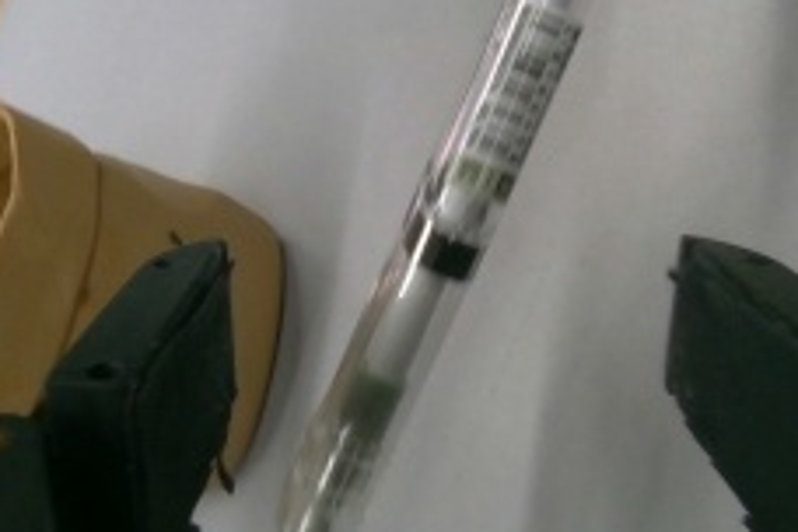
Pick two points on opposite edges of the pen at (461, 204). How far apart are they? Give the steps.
Real span ≈ 1.1 cm
Edges: (419, 185), (495, 219)
Apparent span = √((495 − 419)² + (219 − 185)²) = 83 px
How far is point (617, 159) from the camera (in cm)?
15.3
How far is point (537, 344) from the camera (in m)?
0.153
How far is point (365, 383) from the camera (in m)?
0.100
